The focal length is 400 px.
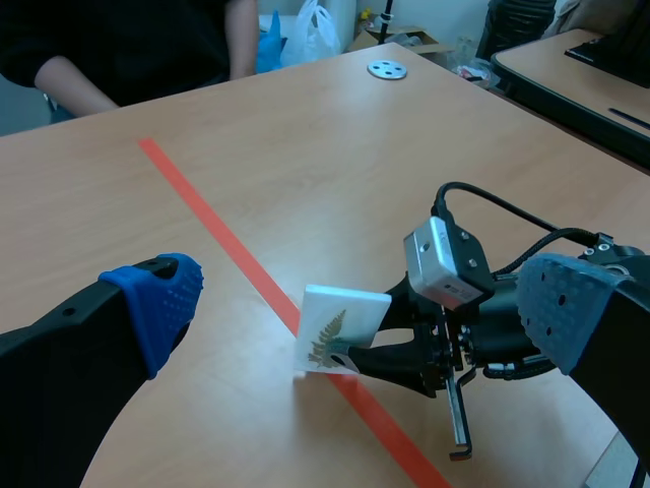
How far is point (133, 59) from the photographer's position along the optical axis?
2.465 feet

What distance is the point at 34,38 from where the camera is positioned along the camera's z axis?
0.685 metres

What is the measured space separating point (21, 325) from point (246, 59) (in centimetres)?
75.3

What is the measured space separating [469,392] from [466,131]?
0.447 metres

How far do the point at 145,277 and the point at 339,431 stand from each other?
26.5cm

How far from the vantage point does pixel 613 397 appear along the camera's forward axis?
0.280 ft

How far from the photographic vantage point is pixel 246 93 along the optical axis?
0.653m

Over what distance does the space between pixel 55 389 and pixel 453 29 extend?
289.0 centimetres

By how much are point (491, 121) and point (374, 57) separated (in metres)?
0.282

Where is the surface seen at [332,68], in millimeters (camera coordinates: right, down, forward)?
(8, -345, 747)

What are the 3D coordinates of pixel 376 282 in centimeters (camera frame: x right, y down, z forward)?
(5.0, 3.1, 41.7)

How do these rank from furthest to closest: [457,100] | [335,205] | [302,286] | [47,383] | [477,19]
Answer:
1. [477,19]
2. [457,100]
3. [335,205]
4. [302,286]
5. [47,383]

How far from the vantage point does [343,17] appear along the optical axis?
2.293 meters

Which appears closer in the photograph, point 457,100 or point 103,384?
point 103,384

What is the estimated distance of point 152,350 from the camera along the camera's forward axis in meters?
0.096

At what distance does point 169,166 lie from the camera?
50.9cm

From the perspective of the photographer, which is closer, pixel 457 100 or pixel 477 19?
pixel 457 100

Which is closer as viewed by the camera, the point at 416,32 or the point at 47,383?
the point at 47,383

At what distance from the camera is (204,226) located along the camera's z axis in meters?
0.445

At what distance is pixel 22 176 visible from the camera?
46.7 cm

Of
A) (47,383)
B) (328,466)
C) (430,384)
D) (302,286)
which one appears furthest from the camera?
(302,286)

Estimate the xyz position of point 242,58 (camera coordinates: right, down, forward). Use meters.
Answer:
(-0.195, -0.439, 0.898)

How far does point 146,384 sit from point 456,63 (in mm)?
2607
